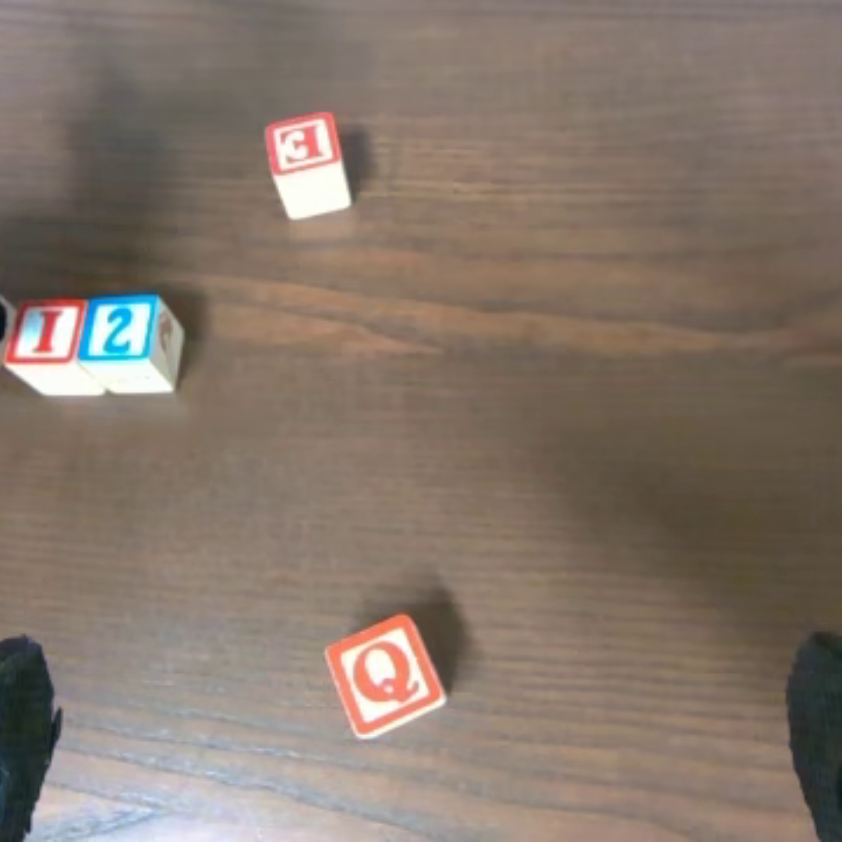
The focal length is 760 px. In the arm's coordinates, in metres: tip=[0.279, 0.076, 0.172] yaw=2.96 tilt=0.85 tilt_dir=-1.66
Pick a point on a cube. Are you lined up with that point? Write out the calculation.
Cube: pixel (132, 330)
Where the gripper would land if lowered vertically: (463, 735)
Gap right in the picture: about -0.126 m
Gap up in the picture: about 0.145 m
Picture right, in the arm's axes = (cos(yaw), sin(yaw)) = (cos(2.96), sin(2.96)) = (-0.984, 0.181)
Picture up, in the arm's axes = (-sin(yaw), cos(yaw)) = (-0.181, -0.984)
Move = gap right * picture right + gap up * picture up = -0.126 * (-0.984, 0.181) + 0.145 * (-0.181, -0.984) = (0.098, -0.165) m
New position = tip + move = (0.279, 0.076) + (0.098, -0.165) = (0.377, -0.089) m
Length of the move = sqrt(0.098^2 + (-0.165)^2) = 0.192 m
Lined up (within 0.02 m)? 0.192 >= 0.02, so no
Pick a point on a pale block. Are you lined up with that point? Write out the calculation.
Pale block: pixel (50, 319)
Where the gripper would land if lowered vertically: (463, 735)
Gap right in the picture: about -0.162 m
Gap up in the picture: about 0.151 m
Picture right, in the arm's axes = (cos(yaw), sin(yaw)) = (cos(2.96), sin(2.96)) = (-0.984, 0.181)
Picture up, in the arm's axes = (-sin(yaw), cos(yaw)) = (-0.181, -0.984)
Move = gap right * picture right + gap up * picture up = -0.162 * (-0.984, 0.181) + 0.151 * (-0.181, -0.984) = (0.132, -0.178) m
New position = tip + move = (0.279, 0.076) + (0.132, -0.178) = (0.411, -0.102) m
Length of the move = sqrt(0.132^2 + (-0.178)^2) = 0.222 m
Lined up (within 0.02 m)? 0.222 >= 0.02, so no
